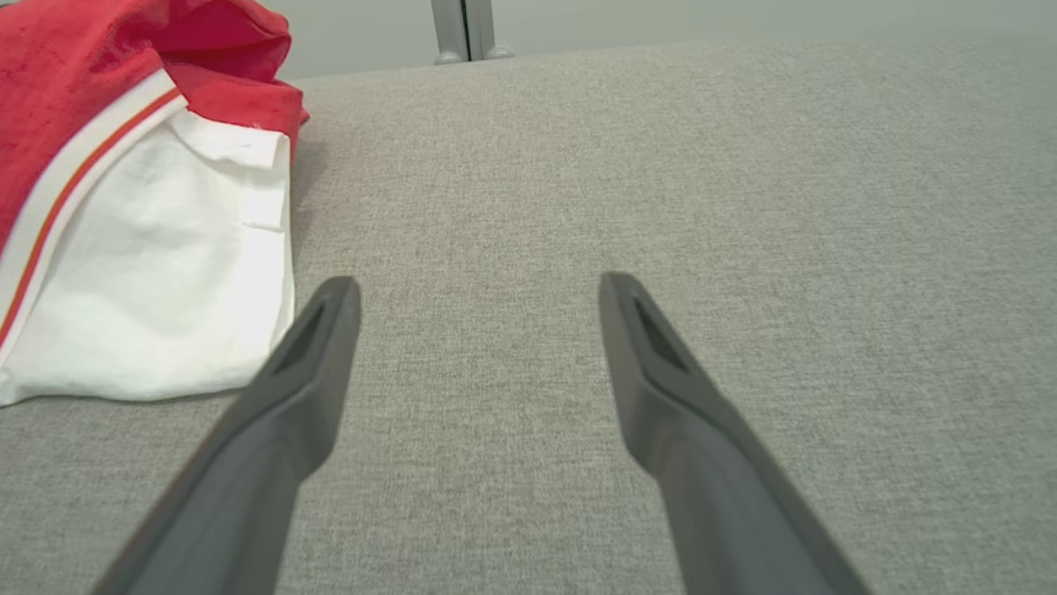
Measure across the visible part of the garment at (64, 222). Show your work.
Real span ≈ 15.8 cm
Opposite edges: (20, 2), (99, 395)
Span in the image = √((99 − 20)² + (395 − 2)²) = 401 px
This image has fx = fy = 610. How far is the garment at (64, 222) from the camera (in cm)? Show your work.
Depth = focal length × real span ÷ span in the image = 610 × 15.8 ÷ 401 = 24.0 cm
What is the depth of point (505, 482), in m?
0.181
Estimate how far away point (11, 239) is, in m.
0.230
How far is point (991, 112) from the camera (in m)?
0.304
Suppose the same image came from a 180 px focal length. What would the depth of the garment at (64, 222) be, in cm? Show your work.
Depth = focal length × real span ÷ span in the image = 180 × 15.8 ÷ 401 = 7.1 cm
